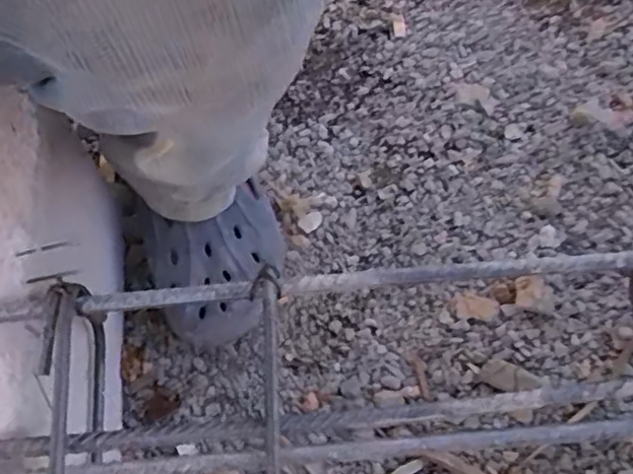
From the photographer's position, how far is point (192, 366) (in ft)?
1.76

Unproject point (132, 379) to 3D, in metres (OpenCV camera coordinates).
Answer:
(-0.150, 0.116, 0.535)

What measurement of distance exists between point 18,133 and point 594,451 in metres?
0.48

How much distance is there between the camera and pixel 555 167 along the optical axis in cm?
59.9

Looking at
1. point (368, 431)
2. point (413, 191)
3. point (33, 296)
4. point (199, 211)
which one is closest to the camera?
point (368, 431)

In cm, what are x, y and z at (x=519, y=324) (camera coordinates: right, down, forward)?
(17.3, 7.4, 55.3)

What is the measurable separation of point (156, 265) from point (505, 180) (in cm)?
32.1

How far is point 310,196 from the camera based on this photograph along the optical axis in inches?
23.40

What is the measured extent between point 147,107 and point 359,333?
384 millimetres

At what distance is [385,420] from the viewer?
31.8 cm

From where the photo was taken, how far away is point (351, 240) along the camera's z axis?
1.909ft

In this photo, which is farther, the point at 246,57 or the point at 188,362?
the point at 188,362

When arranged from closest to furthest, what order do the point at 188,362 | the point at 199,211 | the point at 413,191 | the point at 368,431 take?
the point at 368,431
the point at 199,211
the point at 188,362
the point at 413,191

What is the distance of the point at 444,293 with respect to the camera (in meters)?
0.56

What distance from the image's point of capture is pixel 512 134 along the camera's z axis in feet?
2.01

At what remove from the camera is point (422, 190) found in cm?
59.5

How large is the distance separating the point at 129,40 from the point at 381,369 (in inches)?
15.97

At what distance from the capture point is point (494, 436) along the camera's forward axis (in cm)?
32.4

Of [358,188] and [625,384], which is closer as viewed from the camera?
[625,384]

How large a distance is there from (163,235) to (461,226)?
266mm

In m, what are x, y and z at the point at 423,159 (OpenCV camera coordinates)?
(0.100, -0.072, 0.607)

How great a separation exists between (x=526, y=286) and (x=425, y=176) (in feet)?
0.45

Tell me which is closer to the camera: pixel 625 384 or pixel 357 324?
pixel 625 384
